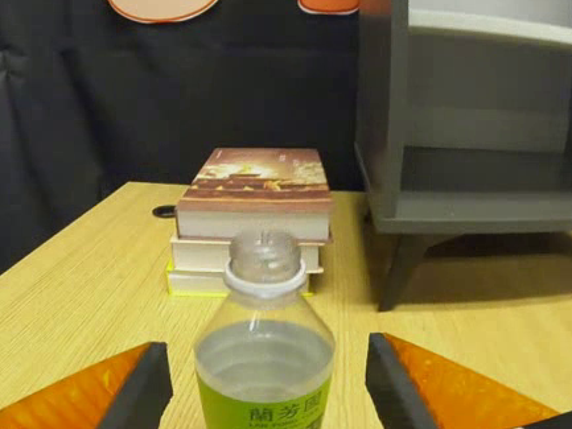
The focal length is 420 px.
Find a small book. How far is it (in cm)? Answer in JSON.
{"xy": [260, 186], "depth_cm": 49.7}
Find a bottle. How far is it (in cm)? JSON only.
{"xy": [267, 341], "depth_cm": 15.6}
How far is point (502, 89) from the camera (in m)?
0.561
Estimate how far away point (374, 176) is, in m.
0.419
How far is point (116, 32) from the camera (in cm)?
82.5
